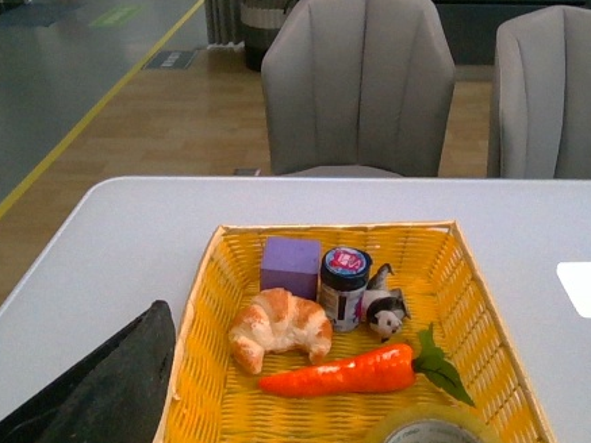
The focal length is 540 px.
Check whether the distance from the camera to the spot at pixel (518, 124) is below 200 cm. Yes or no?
yes
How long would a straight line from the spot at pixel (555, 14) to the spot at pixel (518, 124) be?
26.5 cm or so.
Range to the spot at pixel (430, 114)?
Roughly 118.0 cm from the viewpoint.
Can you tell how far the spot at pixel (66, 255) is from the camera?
About 70.3 cm.
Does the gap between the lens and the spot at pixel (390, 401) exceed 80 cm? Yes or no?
no
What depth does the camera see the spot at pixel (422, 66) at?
It's about 114.8 cm away.
